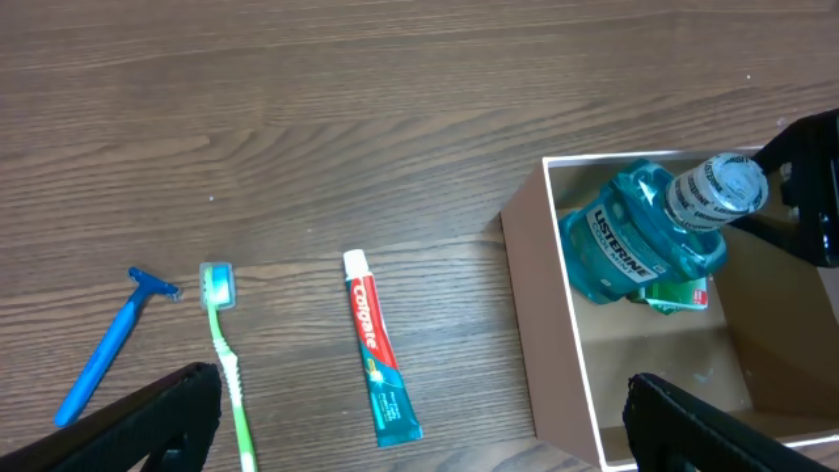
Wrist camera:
[INFO] L/R of the toothpaste tube at pixel (380, 348) w.r.t. gripper: left
[INFO] tool tip to the green toothbrush at pixel (226, 354) (cm): 26.5
[INFO] the toothpaste tube at pixel (380, 348) forward separation from the gripper tips along the gripper's pointing direction (cm): 17.2
[INFO] the blue razor at pixel (112, 344) side relative to gripper (left/right): left
